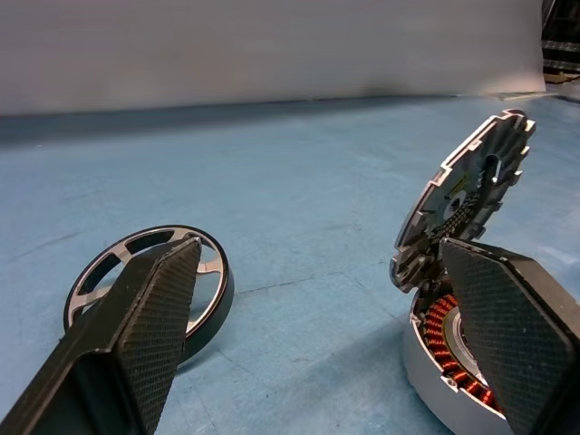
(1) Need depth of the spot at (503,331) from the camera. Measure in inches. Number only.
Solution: 3.0
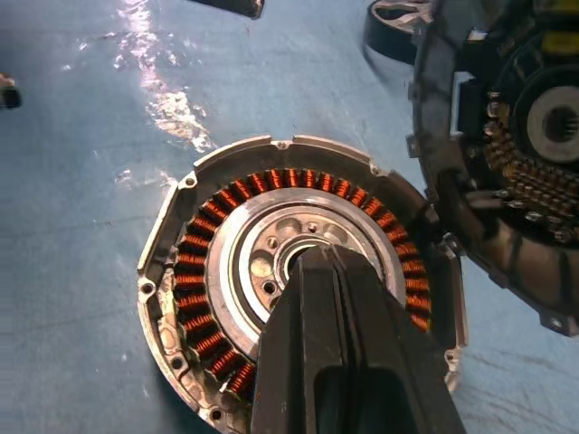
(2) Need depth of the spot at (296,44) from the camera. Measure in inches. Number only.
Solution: 8.0
